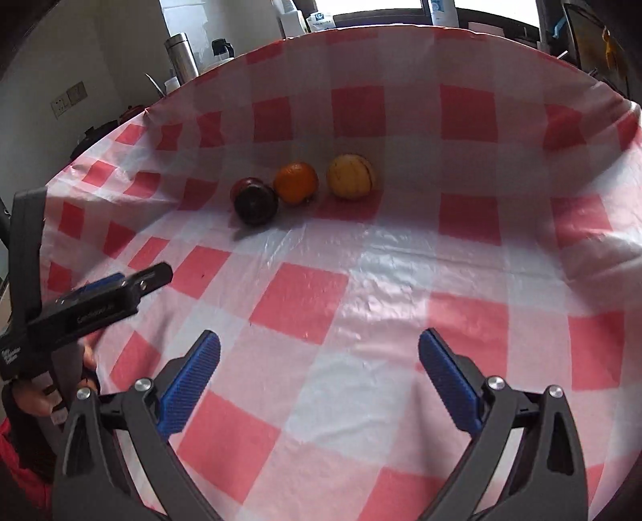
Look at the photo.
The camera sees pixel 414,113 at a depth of 19.5 centimetres.
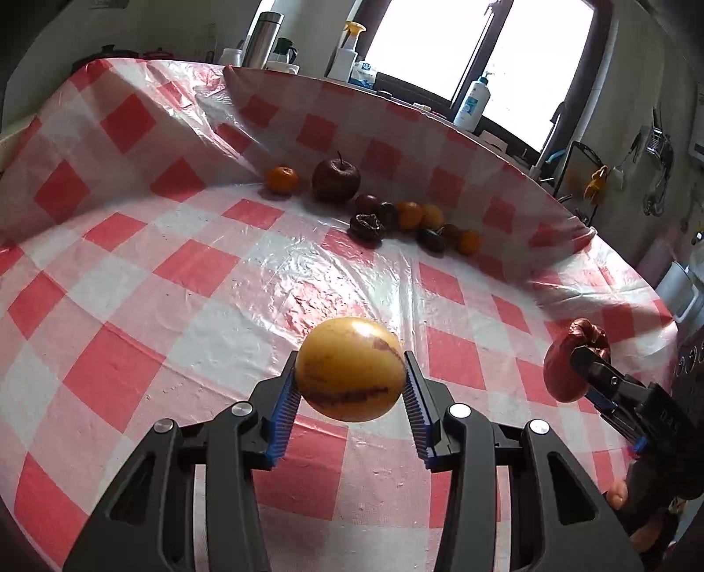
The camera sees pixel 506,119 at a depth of 83.3 centimetres.
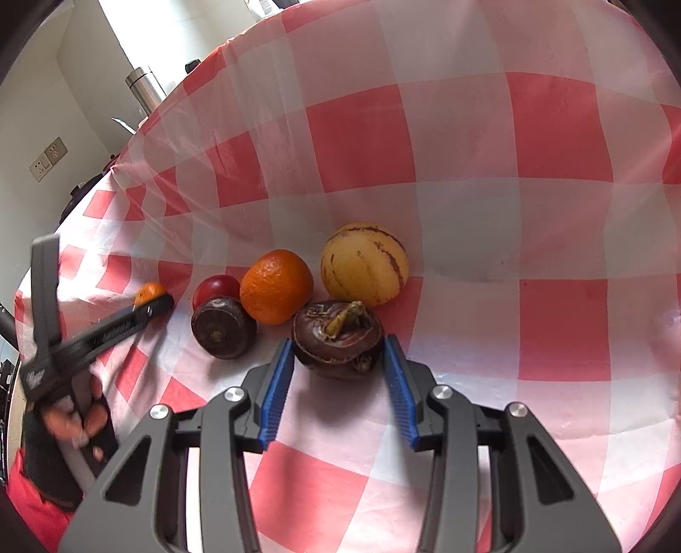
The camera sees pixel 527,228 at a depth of 10.9 centimetres.
